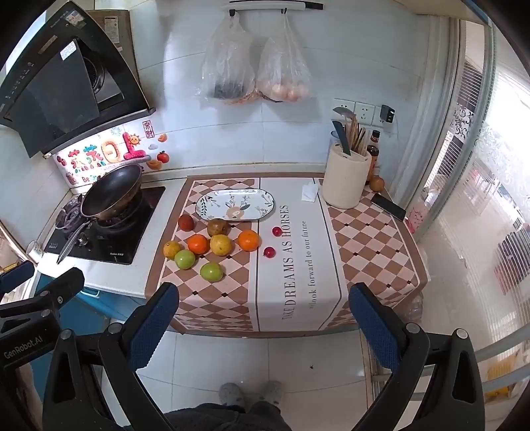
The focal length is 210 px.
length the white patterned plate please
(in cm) Looks like 28.2 centimeters.
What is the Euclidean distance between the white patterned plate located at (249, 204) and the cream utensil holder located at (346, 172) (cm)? About 35.6 centimeters.
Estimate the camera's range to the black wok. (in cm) 69.7 centimeters from the camera.
